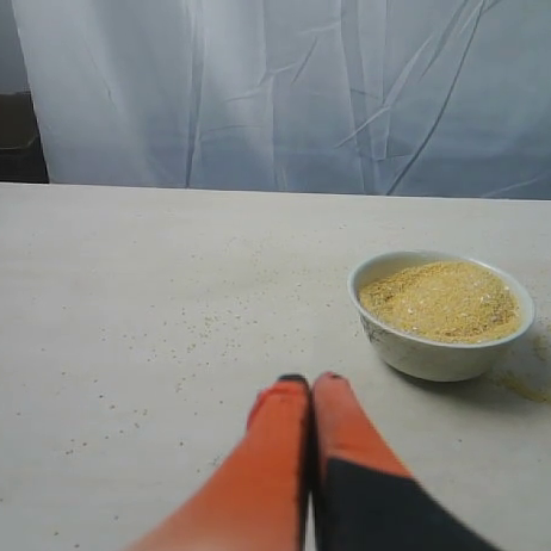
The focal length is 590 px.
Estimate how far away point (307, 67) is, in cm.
74.6
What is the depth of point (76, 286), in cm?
49.8
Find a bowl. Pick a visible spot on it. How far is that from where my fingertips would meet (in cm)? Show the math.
Where the fingertips would meet: at (315, 416), depth: about 12.0 cm
Bowl: at (423, 358), depth: about 36.7 cm
Ahead = object depth - fingertip depth = 36.7 - 12.0 = 24.7 cm
Right of the fingertips: about 7.1 cm
Down from the fingertips: about 3.0 cm
Straight-line distance = sqrt(ahead^2 + right^2 + down^2) = sqrt(24.7^2 + 7.1^2 + 3.0^2) = 25.9 cm
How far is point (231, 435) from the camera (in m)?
0.359
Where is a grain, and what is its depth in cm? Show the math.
Pixel: (445, 301)
Edges: (360, 302), (517, 302)
Size in the image = 517 - 360 = 157 px
Actual size: about 10.8 cm
Distance = focal length * actual size / size in the image = 590 * 10.8 / 157 = 40.6 cm
